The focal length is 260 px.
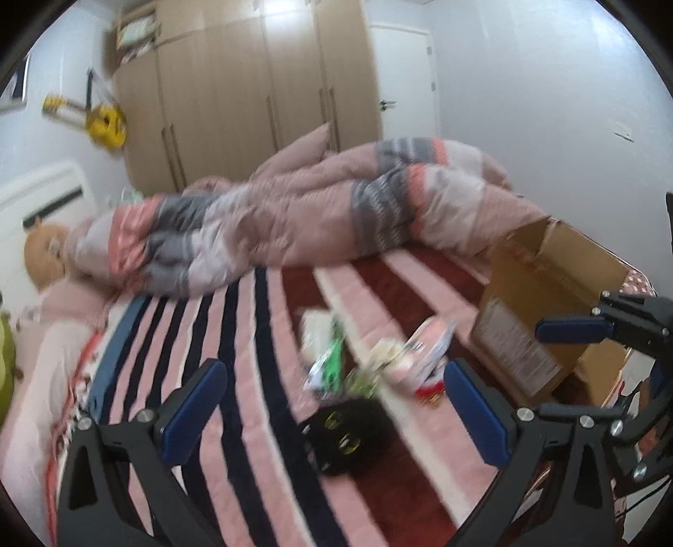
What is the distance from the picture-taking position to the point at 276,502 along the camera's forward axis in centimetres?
20.3

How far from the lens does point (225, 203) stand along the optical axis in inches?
25.17

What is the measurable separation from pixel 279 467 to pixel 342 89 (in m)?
2.265

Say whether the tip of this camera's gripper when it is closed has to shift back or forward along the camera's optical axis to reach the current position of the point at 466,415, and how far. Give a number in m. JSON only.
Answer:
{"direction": "back", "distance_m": 0.047}

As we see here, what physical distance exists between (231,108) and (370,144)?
1.519 meters

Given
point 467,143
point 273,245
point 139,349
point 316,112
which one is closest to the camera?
point 139,349

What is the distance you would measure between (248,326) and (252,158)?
1.764 meters

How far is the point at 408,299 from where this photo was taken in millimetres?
438

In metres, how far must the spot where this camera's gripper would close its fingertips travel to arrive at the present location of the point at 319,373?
0.216

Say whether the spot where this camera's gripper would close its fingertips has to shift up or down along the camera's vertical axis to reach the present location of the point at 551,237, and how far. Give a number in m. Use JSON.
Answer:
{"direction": "up", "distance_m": 0.107}

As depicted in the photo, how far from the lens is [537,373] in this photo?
22.3cm

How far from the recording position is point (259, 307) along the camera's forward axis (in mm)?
501

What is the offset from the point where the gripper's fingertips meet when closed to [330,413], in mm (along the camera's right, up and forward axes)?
(-5, -102, 120)

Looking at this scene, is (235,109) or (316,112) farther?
(316,112)

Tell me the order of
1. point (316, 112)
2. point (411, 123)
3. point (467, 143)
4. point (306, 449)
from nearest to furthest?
point (306, 449)
point (316, 112)
point (467, 143)
point (411, 123)

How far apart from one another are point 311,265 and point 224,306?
217 mm

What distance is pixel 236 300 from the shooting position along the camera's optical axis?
0.535 meters

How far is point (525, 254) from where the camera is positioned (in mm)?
203

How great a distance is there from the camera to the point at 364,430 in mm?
230

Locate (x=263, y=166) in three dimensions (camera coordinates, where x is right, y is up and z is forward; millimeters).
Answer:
(-264, 434, 853)

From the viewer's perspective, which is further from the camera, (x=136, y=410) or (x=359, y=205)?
(x=359, y=205)

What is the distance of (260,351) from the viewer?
39.4 centimetres

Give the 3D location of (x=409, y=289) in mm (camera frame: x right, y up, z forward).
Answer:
(136, -8, 462)

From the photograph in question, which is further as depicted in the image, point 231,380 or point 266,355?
point 266,355

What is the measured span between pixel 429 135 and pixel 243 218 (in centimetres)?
287.2

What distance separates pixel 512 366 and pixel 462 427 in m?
0.101

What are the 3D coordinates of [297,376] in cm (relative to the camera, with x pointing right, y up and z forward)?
(-5.4, -13.0, 34.7)
